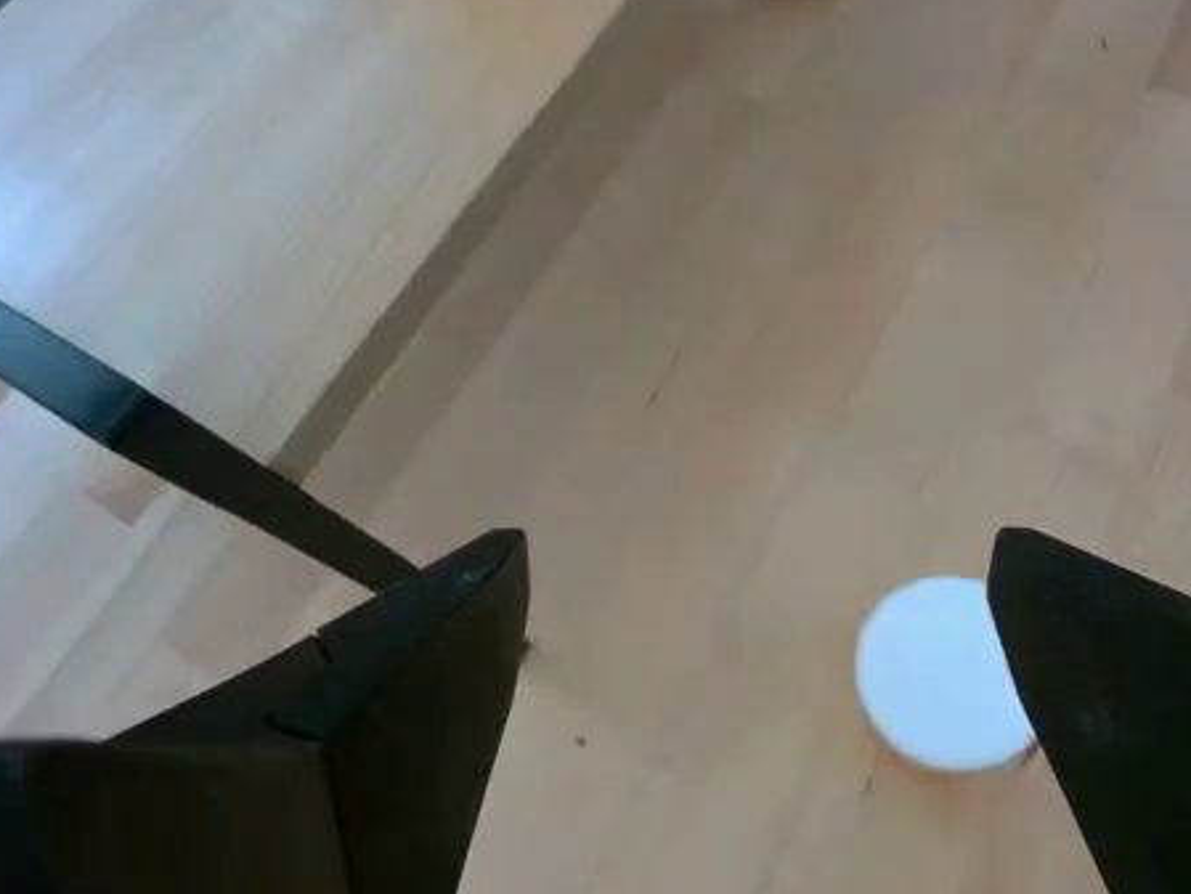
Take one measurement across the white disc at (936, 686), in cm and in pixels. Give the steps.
Actual size ~ 4.3 cm
Edges: (904, 585), (963, 769)
Size in pixels = sqrt((963 - 904)**2 + (769 - 585)**2) = 193 px
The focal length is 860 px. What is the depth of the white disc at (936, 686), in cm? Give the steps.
Depth = focal length * actual size / size in pixels = 860 * 4.3 / 193 = 19.2 cm
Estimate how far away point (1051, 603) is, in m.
0.090
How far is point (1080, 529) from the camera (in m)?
0.278
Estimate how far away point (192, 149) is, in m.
0.210
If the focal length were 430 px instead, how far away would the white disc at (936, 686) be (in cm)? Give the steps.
Depth = focal length * actual size / size in pixels = 430 * 4.3 / 193 = 9.6 cm
